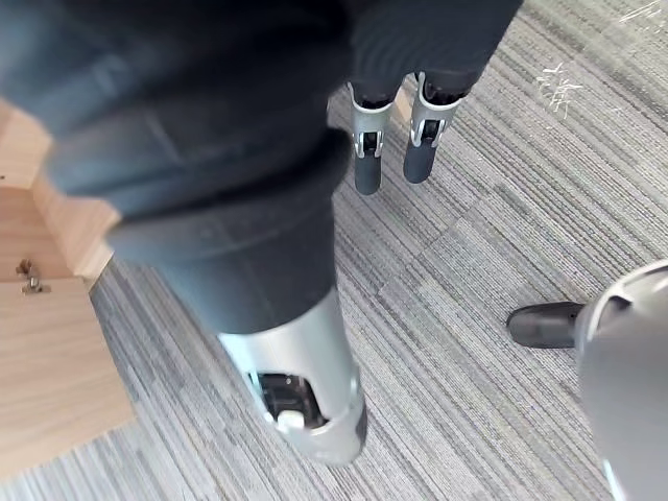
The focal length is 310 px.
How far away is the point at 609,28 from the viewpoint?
1.452 ft

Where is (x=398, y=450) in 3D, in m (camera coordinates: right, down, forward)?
(0.139, 0.349, 0.586)

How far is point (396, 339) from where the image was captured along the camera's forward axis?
58.4 centimetres

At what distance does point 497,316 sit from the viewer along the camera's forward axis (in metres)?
0.52

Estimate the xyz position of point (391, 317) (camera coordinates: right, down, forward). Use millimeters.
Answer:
(127, 102, 587)

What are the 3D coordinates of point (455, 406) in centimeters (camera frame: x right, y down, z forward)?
(22.8, 24.8, 54.4)

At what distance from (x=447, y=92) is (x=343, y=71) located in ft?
0.26

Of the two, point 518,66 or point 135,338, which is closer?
point 518,66

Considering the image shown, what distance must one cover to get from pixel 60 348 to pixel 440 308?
2.915 feet

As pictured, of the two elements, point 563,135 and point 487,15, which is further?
point 563,135

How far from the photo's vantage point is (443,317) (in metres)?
0.55

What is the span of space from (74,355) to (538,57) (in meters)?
1.14

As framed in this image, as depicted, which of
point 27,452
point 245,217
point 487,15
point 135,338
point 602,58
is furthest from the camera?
point 135,338

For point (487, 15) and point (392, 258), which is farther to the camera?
point (392, 258)

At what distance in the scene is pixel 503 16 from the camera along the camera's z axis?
74 millimetres

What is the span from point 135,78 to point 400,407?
0.64 m

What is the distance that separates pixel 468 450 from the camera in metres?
0.54

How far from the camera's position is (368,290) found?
0.60 m

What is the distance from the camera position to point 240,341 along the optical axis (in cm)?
6.2

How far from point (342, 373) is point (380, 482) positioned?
66.3cm

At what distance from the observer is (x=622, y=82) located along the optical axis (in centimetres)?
43.9

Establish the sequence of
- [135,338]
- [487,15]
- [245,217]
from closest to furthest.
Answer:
1. [245,217]
2. [487,15]
3. [135,338]

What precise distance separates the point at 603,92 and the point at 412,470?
0.69 meters
